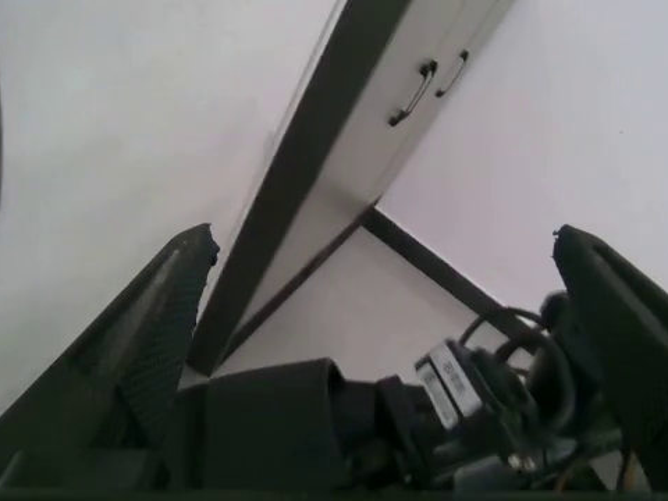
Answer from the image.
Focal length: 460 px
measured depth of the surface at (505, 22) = 91.0 cm
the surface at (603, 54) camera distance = 86.4 cm
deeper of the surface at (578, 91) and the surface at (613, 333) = The surface at (578, 91)
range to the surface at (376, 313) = 101.0 cm
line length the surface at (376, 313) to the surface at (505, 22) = 66.8 cm
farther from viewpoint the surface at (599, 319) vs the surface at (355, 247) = The surface at (355, 247)
